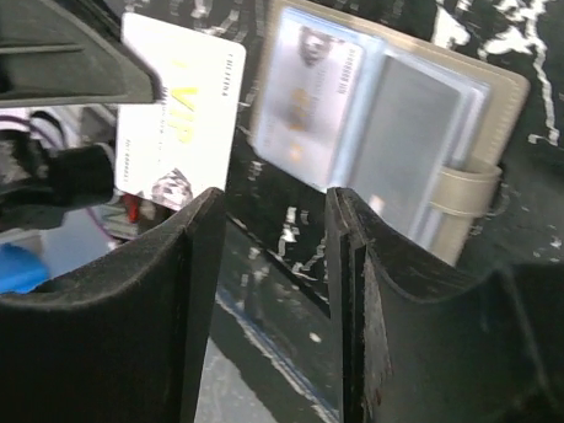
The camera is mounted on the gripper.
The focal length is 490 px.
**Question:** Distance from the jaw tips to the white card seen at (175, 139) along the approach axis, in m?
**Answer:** Looks like 0.052m.

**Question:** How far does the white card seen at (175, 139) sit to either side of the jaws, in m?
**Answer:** Estimate: 0.045m left.

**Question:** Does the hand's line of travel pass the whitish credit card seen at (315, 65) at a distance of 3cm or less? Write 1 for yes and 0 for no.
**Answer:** 0

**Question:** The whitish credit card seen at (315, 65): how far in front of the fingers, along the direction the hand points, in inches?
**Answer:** The whitish credit card seen at (315, 65) is 4.8in ahead.

